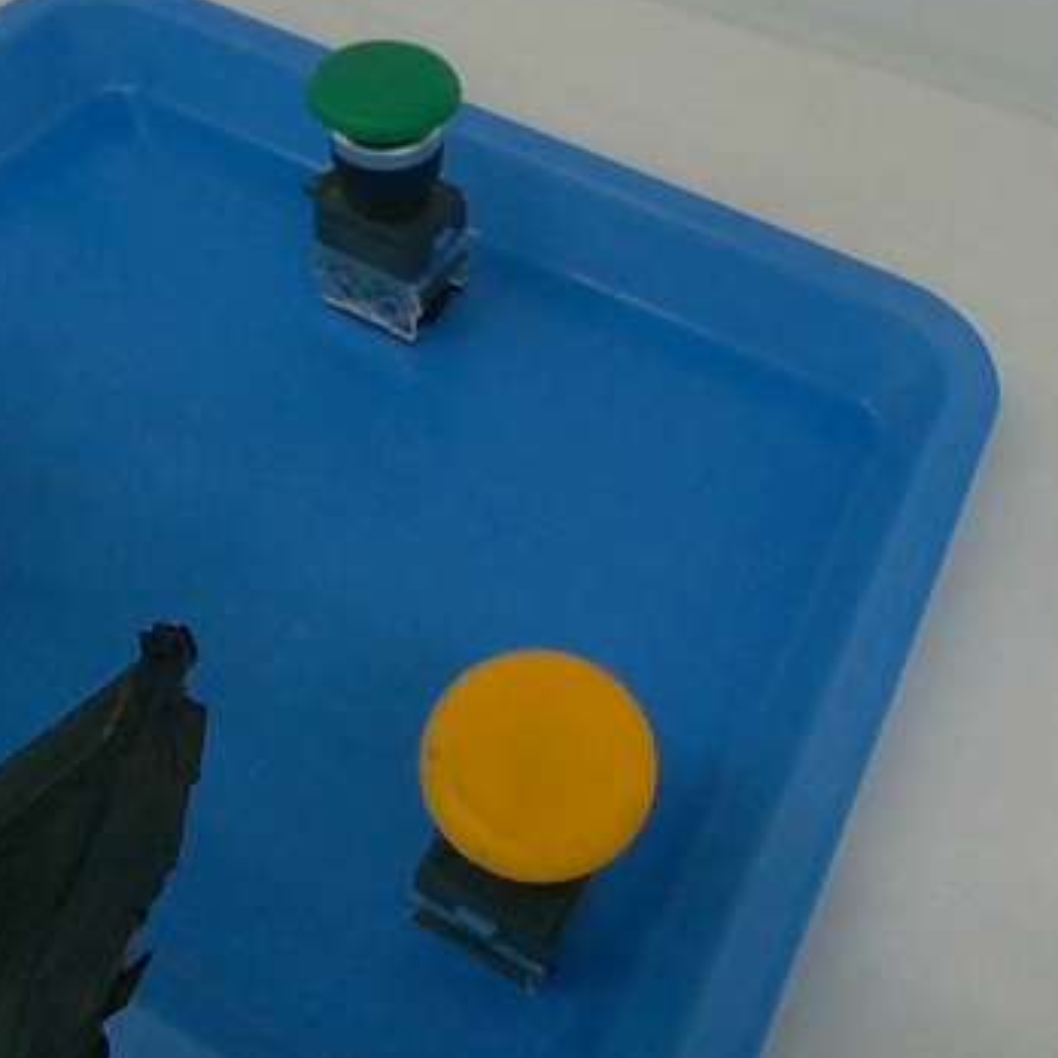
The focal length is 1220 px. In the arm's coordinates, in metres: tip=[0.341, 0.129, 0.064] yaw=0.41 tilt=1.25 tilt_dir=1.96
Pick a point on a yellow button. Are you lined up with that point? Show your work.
Yellow button: at (542, 767)
Spot straight below the gripper: below the picture
Offset right in the picture ≈ -0.010 m
Offset up in the picture ≈ 0.037 m
Picture right, in the arm's axes = (cos(yaw), sin(yaw)) = (cos(0.41), sin(0.41)) = (0.917, 0.399)
Picture up, in the arm's axes = (-sin(yaw), cos(yaw)) = (-0.399, 0.917)
Move = offset right · picture right + offset up · picture up = -0.010 · (0.917, 0.399) + 0.037 · (-0.399, 0.917) = (-0.024, 0.030) m
New position = tip + move = (0.341, 0.129) + (-0.024, 0.030) = (0.317, 0.159) m
Distance to move = √((-0.024)² + 0.030²) = 0.038 m
Lined up (within 0.02 m)? 0.038 ≥ 0.02, so no
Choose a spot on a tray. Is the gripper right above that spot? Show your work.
Tray: at (676, 448)
Spot straight below the gripper: below the picture
Offset right in the picture ≈ 0.024 m
Offset up in the picture ≈ 0.164 m
Picture right, in the arm's axes = (cos(yaw), sin(yaw)) = (cos(0.41), sin(0.41)) = (0.917, 0.399)
Picture up, in the arm's axes = (-sin(yaw), cos(yaw)) = (-0.399, 0.917)
Move = offset right · picture right + offset up · picture up = 0.024 · (0.917, 0.399) + 0.164 · (-0.399, 0.917) = (-0.043, 0.160) m
New position = tip + move = (0.341, 0.129) + (-0.043, 0.160) = (0.298, 0.289) m
Distance to move = √((-0.043)² + 0.160²) = 0.166 m
Lined up (within 0.02 m)? 0.166 ≥ 0.02, so no
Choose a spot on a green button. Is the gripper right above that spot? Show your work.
Green button: at (378, 92)
Spot straight below the gripper: below the picture
Offset right in the picture ≈ -0.058 m
Offset up in the picture ≈ 0.204 m
Picture right, in the arm's axes = (cos(yaw), sin(yaw)) = (cos(0.41), sin(0.41)) = (0.917, 0.399)
Picture up, in the arm's axes = (-sin(yaw), cos(yaw)) = (-0.399, 0.917)
Move = offset right · picture right + offset up · picture up = -0.058 · (0.917, 0.399) + 0.204 · (-0.399, 0.917) = (-0.135, 0.164) m
New position = tip + move = (0.341, 0.129) + (-0.135, 0.164) = (0.206, 0.293) m
Distance to move = √((-0.135)² + 0.164²) = 0.212 m
Lined up (within 0.02 m)? 0.212 ≥ 0.02, so no
